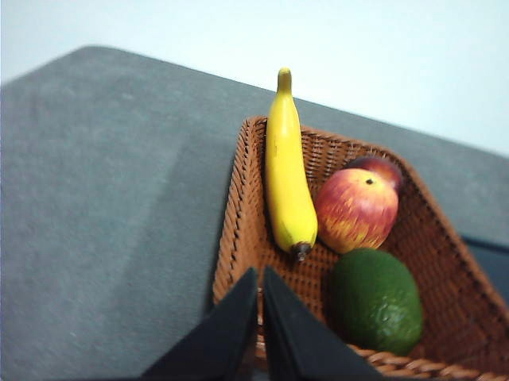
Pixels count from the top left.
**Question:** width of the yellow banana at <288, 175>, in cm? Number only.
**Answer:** 3.8

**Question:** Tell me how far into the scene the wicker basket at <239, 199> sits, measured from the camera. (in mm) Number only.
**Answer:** 263

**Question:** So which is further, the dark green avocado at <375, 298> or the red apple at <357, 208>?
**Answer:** red apple

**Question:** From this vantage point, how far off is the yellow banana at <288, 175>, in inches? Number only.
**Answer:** 12.9

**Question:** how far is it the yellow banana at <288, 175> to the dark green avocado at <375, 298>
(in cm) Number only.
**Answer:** 13.9

